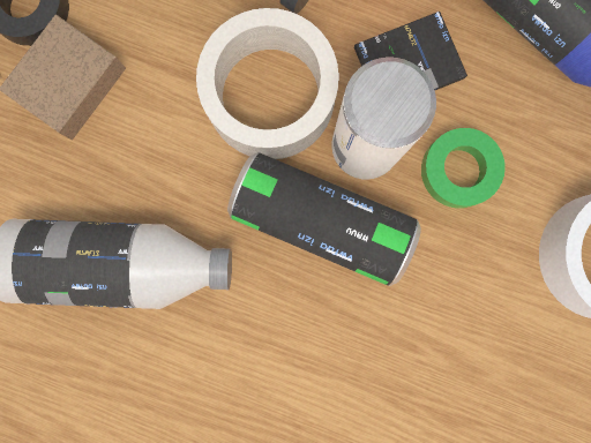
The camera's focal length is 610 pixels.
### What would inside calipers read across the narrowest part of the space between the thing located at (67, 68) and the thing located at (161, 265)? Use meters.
0.065

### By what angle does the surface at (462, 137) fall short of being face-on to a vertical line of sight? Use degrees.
0

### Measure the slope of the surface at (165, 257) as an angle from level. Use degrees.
32

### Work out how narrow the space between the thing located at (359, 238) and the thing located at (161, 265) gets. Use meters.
0.020

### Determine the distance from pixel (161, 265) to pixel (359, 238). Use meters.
0.137

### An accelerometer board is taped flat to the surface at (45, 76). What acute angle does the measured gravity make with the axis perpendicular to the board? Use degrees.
0

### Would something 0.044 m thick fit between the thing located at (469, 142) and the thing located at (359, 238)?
Nope.

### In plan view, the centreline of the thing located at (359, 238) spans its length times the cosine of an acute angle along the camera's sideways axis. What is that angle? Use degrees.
23

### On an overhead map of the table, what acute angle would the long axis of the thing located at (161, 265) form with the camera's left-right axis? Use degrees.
2

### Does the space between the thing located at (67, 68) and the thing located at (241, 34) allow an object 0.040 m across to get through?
Yep.

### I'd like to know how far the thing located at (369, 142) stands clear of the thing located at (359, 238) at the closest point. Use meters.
0.015

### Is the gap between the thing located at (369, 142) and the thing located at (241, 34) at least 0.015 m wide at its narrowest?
Nope.

